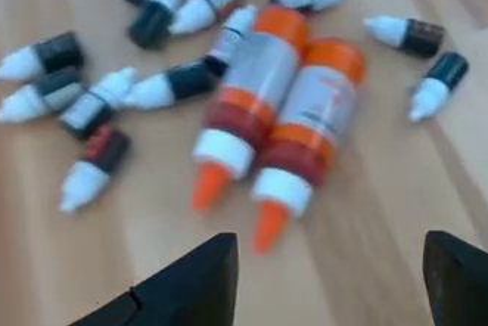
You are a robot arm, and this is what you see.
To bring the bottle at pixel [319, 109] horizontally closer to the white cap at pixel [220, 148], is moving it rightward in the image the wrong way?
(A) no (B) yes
B
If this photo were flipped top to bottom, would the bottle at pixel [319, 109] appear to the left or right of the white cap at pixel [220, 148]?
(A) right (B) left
A
